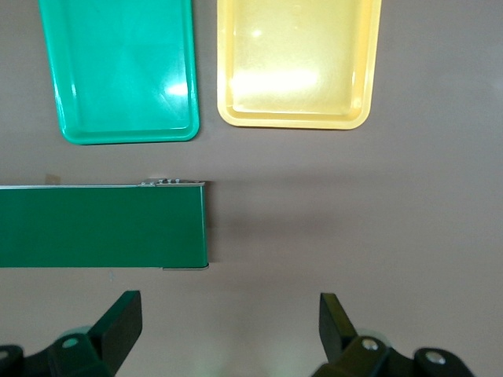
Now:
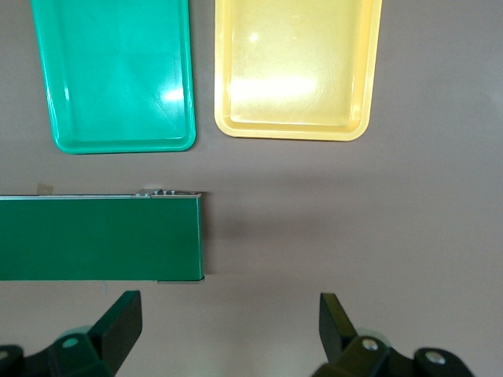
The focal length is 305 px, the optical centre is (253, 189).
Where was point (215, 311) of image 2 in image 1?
[220, 298]
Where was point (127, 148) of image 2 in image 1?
[132, 138]
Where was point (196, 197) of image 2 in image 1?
[200, 185]
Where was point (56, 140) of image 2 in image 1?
[63, 131]
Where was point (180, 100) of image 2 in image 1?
[184, 91]
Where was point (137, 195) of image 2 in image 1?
[143, 183]
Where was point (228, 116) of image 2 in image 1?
[230, 106]
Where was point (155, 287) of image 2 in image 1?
[160, 274]
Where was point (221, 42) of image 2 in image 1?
[223, 32]
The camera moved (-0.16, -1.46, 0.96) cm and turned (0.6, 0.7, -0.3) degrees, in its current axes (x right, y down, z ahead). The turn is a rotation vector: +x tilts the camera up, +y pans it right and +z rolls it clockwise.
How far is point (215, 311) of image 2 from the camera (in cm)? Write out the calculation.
Same point in image 1: (220, 298)
Lens distortion: small
Without the rotation = (220, 298) rotated by (-0.6, -0.7, 0.3) degrees = (216, 302)
Disparity in y = 302 − 311 = -9 px, too small to triangulate
Depth ≈ 62.2 cm
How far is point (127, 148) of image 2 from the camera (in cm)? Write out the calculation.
Same point in image 1: (132, 138)
Lens distortion: small
Without the rotation = (132, 138) rotated by (-0.6, -0.7, 0.3) degrees = (128, 140)
Disparity in y = 140 − 148 = -8 px, too small to triangulate
Depth ≈ 53.6 cm
